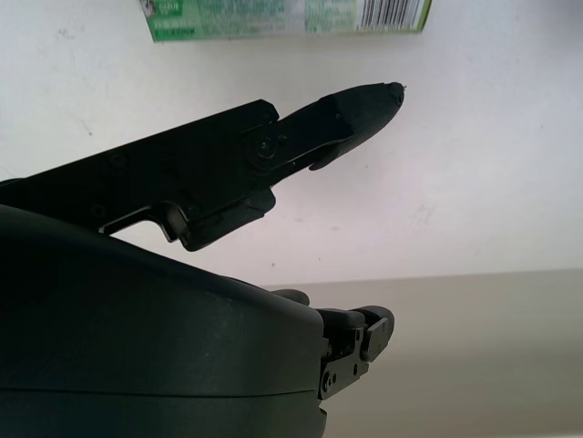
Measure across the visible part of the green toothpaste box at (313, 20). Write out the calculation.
True span ~ 17.0 cm
Endpoints: (147, 20), (425, 20)
Span in the image = 425 - 147 = 278 px
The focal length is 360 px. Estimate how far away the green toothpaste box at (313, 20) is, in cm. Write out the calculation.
Distance from the camera = focal length * true span / span in the image = 360 * 17.0 / 278 = 22.0 cm
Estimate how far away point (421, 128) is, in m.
0.303
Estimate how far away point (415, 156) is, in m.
0.337
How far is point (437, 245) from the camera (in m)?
0.507
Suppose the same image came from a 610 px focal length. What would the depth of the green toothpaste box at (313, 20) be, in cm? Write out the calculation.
Distance from the camera = focal length * true span / span in the image = 610 * 17.0 / 278 = 37.3 cm
